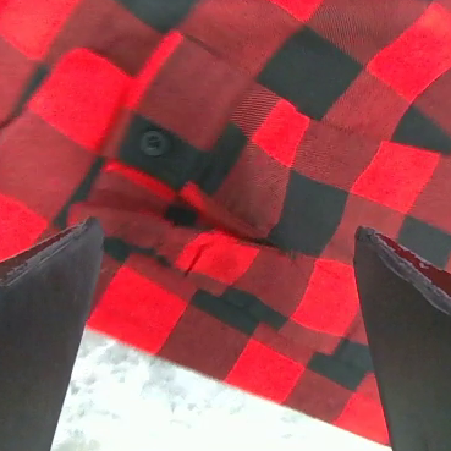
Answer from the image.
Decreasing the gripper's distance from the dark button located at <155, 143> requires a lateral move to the left.
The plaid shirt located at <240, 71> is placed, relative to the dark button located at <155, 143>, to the right in this shot.
